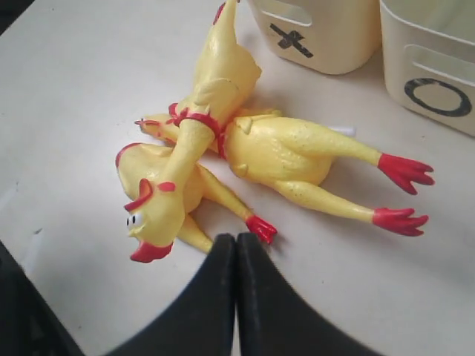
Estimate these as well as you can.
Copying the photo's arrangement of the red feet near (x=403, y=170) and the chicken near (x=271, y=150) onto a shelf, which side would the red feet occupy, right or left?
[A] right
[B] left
A
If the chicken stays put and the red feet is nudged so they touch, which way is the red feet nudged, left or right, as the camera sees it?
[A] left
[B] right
A
